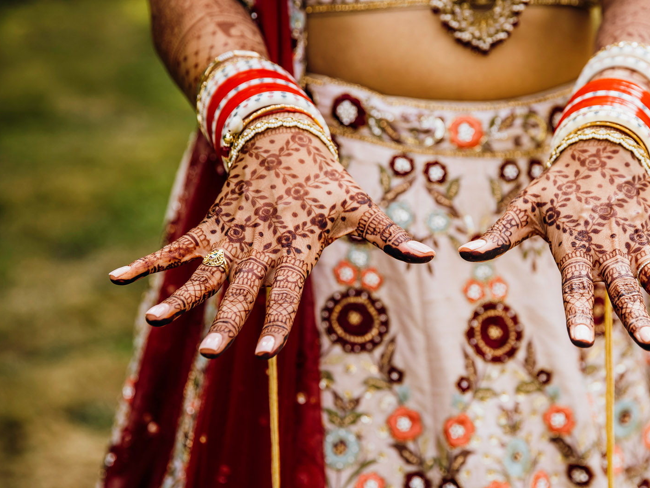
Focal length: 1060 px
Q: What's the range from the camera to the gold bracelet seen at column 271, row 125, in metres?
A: 0.710 metres, roughly.
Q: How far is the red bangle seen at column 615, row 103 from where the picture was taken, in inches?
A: Looks like 28.6 inches.
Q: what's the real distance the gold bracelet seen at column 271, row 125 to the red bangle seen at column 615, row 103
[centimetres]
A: Close to 23.3 centimetres.
